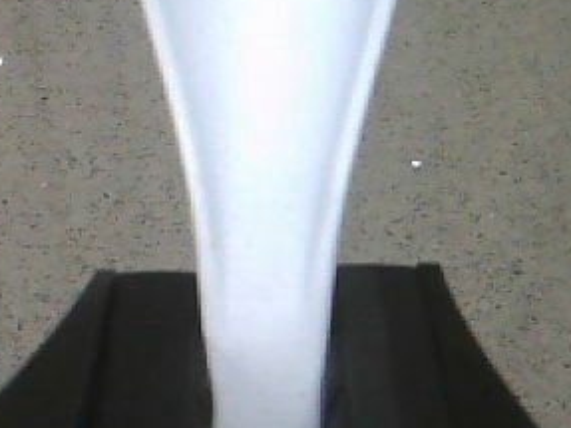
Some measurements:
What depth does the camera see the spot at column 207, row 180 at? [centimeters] 9.8
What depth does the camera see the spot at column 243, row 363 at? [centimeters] 9.8
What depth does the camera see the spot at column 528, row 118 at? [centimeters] 59.6
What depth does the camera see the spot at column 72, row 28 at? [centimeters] 63.8
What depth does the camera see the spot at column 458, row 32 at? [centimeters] 64.0
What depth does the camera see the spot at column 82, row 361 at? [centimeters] 9.3
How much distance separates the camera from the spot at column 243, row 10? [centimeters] 10.1
